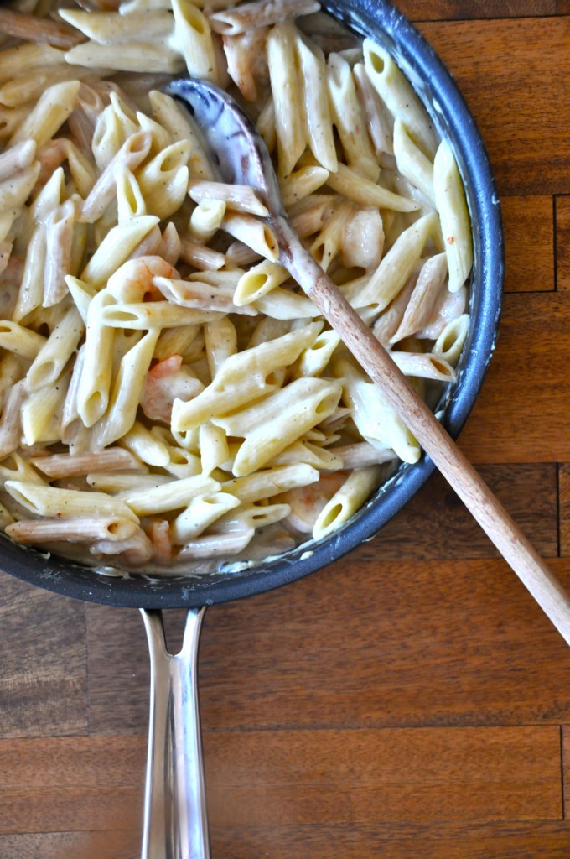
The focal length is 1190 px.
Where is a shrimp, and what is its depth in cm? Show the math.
Location: (140, 279)
Opposite edges: (109, 290), (173, 266)
Apparent span = sqrt((173 - 109)^2 + (290 - 266)^2) = 68 px
Real span ≈ 3.2 cm
Distance = focal length * real span / apparent span = 1190 * 3.2 / 68 = 56.0 cm
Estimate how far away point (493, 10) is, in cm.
59.3
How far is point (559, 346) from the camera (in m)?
0.601
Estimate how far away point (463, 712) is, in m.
0.622
